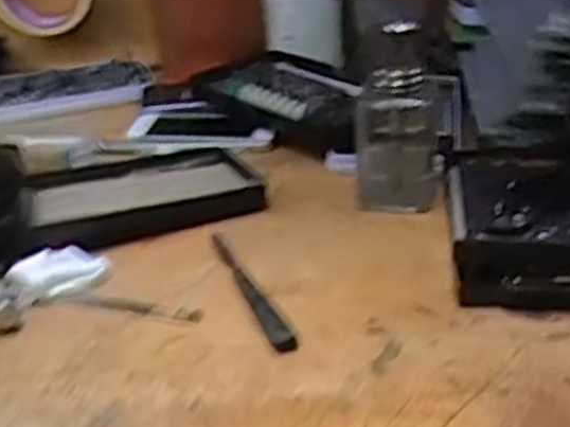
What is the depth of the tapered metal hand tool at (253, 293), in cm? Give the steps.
Edge pixels: (211, 238), (296, 349)
Physical span across the view: about 8.5 cm
Apparent span = sqrt((296 - 211)^2 + (349 - 238)^2) = 140 px
Focal length: about 840 px
Depth = focal length * physical span / apparent span = 840 * 8.5 / 140 = 51.0 cm
